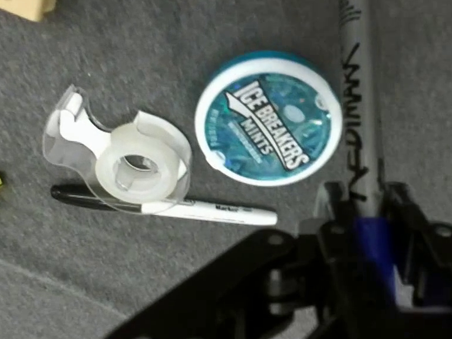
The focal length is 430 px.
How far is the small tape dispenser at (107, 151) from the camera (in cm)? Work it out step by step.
True span: about 8.4 cm
Edge pixels: (45, 128), (189, 182)
Apparent span = sqrt((189 - 45)^2 + (182 - 128)^2) = 154 px
Depth = focal length * true span / apparent span = 430 * 8.4 / 154 = 23.5 cm
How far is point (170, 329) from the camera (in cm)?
8.6
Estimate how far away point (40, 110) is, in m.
0.237
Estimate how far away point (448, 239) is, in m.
0.123
